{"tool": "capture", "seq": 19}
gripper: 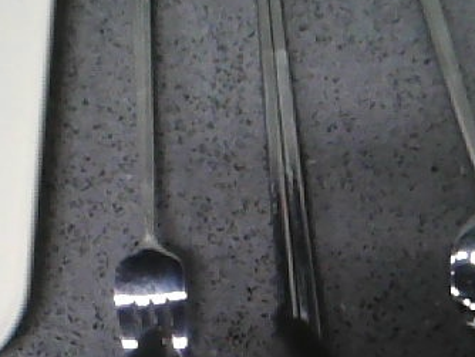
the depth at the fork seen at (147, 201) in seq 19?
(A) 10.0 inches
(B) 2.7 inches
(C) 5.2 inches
(A) 10.0 inches
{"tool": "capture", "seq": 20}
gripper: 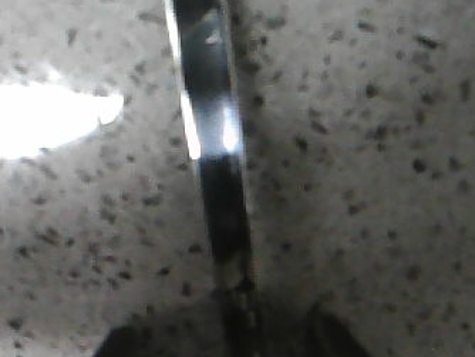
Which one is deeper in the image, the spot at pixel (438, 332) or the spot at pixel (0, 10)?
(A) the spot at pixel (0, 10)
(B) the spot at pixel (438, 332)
(B) the spot at pixel (438, 332)
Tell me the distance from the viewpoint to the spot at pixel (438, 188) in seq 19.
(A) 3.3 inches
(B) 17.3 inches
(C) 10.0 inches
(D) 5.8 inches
(C) 10.0 inches
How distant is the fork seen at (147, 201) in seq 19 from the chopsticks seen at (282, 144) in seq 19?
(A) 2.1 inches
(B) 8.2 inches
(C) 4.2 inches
(A) 2.1 inches
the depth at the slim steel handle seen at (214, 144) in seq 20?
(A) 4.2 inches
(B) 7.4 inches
(A) 4.2 inches
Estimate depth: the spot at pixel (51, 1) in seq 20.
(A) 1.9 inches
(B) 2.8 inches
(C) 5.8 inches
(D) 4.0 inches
(D) 4.0 inches
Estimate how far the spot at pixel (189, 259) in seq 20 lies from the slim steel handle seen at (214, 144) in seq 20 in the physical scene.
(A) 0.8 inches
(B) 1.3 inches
(A) 0.8 inches
